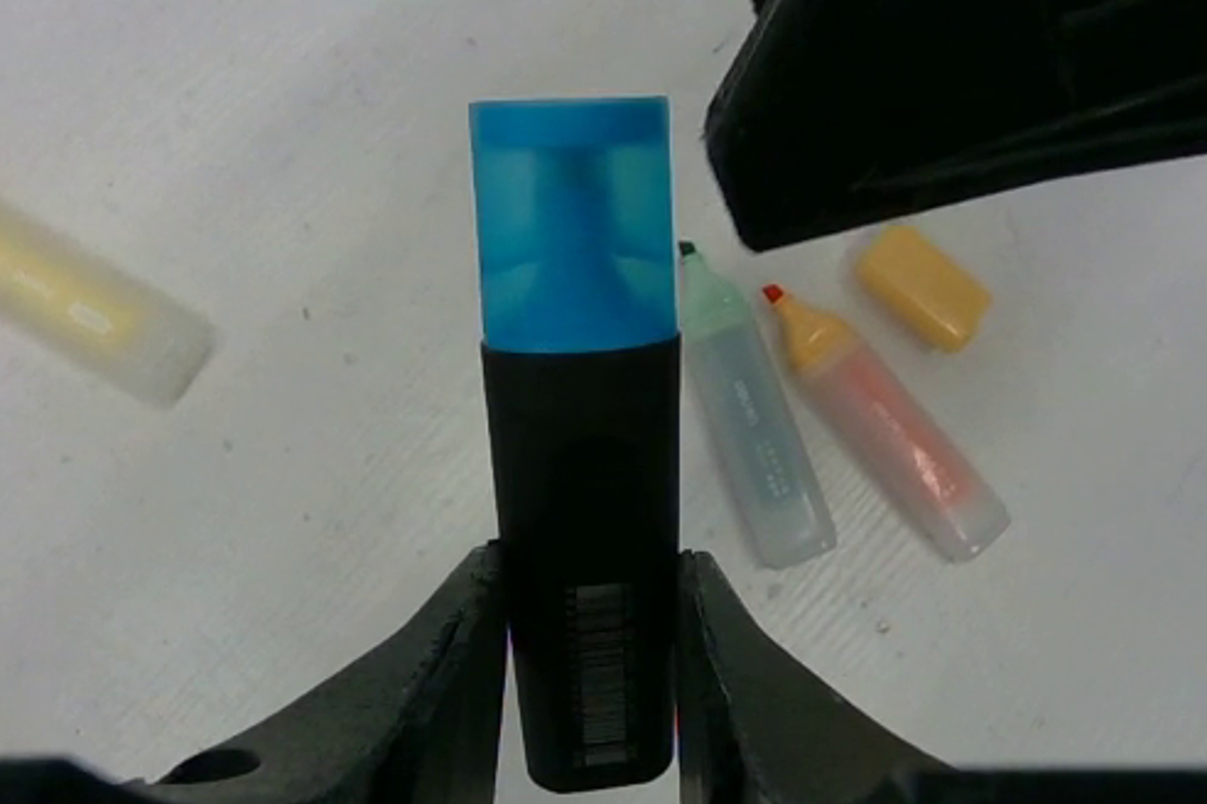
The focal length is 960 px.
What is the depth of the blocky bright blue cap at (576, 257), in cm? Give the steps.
Actual size ≈ 3.1 cm
Edges: (567, 101), (582, 351)
Size in the image = √((582 - 567)² + (351 - 101)²) = 250 px
Depth = focal length × actual size / size in the image = 960 × 3.1 / 250 = 11.9 cm
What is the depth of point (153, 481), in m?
0.27
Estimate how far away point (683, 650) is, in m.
0.12
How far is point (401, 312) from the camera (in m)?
0.29
